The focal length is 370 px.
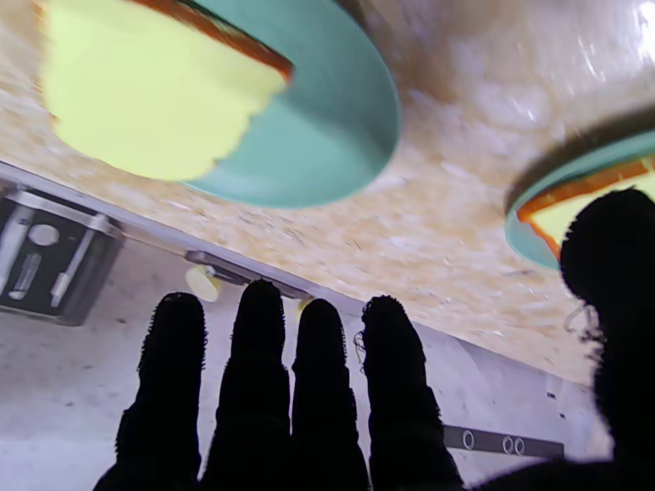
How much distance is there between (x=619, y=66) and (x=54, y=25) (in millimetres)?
249

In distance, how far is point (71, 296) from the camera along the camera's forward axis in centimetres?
35.8

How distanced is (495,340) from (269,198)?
0.573 m

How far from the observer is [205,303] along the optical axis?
44.4cm

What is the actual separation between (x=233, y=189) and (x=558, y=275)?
1.083 ft

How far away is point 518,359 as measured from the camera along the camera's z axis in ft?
2.595

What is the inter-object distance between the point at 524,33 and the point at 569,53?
24 mm

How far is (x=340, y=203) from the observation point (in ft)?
1.057

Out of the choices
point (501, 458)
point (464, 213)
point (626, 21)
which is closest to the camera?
point (626, 21)

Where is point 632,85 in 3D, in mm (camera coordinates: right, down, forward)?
(144, -76, 170)

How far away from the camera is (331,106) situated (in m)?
0.205

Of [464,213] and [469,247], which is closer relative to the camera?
[464,213]

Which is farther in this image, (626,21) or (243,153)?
(243,153)

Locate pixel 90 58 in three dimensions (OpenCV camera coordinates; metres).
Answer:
(-0.112, -0.089, 0.177)

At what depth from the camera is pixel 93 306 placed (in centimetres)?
37.0

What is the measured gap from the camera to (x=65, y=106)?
0.204 meters

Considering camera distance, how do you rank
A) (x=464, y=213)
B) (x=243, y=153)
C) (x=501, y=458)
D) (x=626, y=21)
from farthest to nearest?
(x=501, y=458), (x=464, y=213), (x=243, y=153), (x=626, y=21)

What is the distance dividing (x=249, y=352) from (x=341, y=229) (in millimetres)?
266

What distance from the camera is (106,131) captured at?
0.225m

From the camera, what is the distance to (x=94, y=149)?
0.239 metres

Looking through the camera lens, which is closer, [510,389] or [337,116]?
[337,116]

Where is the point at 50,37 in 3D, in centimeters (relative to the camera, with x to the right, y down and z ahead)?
(-12.4, -9.3, 16.7)

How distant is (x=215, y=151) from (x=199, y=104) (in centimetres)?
4.4
